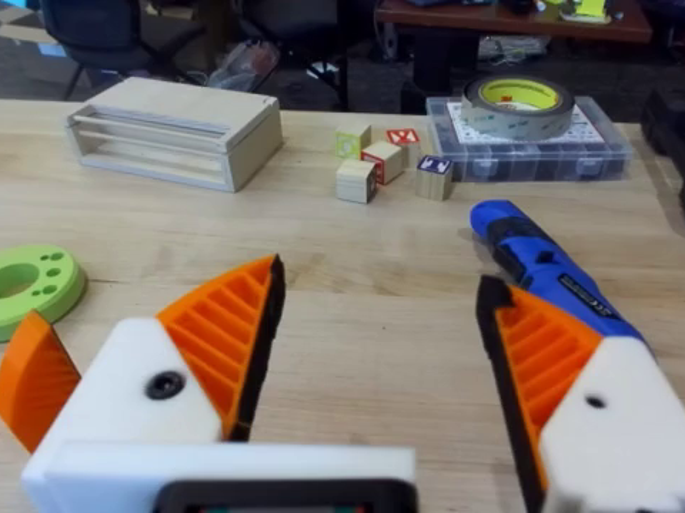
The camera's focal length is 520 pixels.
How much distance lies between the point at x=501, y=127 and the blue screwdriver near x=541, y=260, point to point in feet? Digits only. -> 0.6
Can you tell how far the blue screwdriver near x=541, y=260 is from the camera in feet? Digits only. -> 1.2
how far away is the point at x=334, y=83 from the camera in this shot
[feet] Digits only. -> 9.2
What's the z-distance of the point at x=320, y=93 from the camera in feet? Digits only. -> 9.3
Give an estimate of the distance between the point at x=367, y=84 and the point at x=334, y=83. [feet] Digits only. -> 0.7
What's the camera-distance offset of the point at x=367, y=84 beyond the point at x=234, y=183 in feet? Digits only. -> 7.9
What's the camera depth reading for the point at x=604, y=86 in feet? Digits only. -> 9.2
